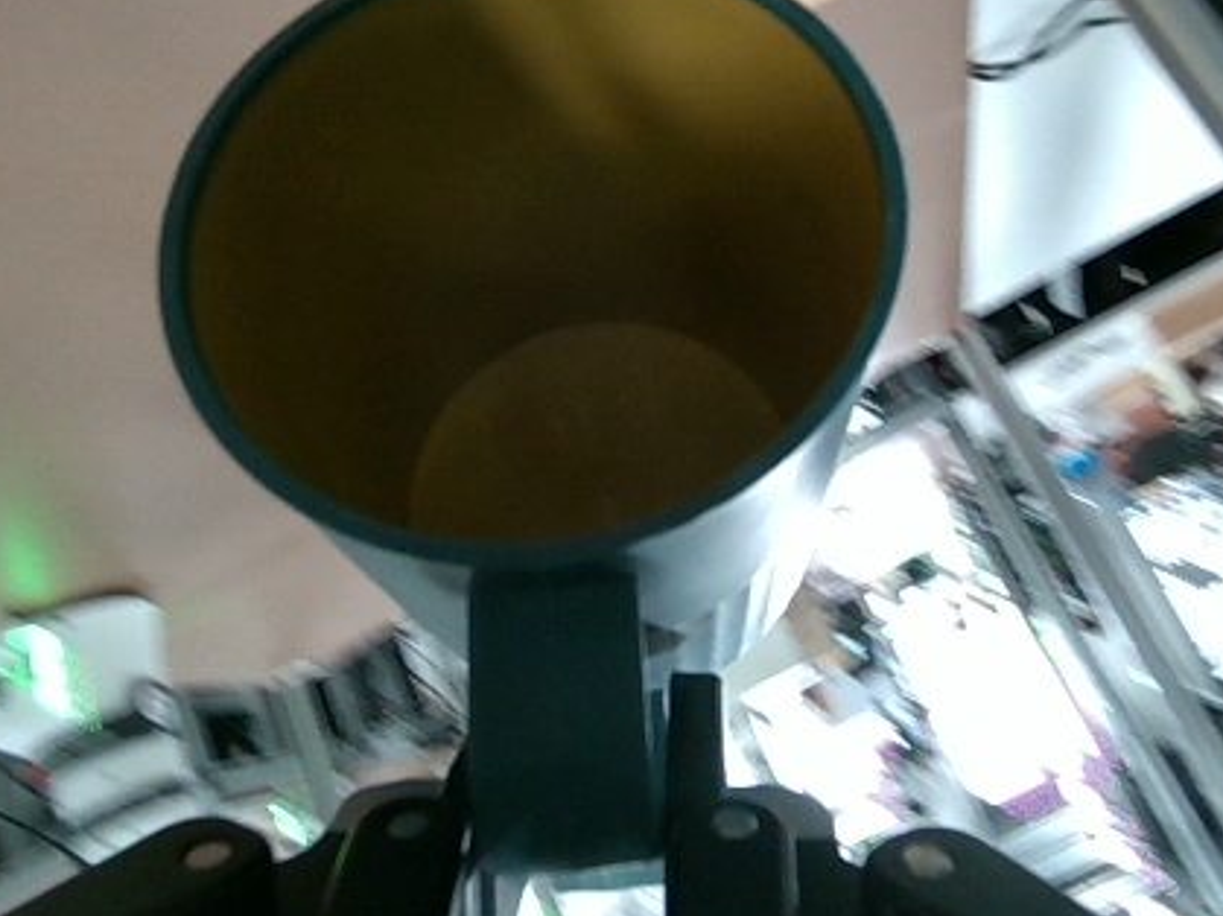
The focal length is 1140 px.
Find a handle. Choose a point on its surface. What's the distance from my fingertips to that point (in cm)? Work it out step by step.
Where the fingertips would meet: at (601, 778), depth ≈ 16.4 cm
Handle: at (558, 701), depth ≈ 11.0 cm
Forward = object depth - fingertip depth = 11.0 - 16.4 = -5.4 cm
Right of the fingertips ≈ -0.1 cm
Down from the fingertips ≈ -2.8 cm
Straight-line distance = √(forward² + right² + down²) = √((-5.4)² + (-0.1)² + (-2.8)²) = 6.1 cm
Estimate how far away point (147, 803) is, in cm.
104.4
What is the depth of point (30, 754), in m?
1.053
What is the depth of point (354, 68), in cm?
14.4
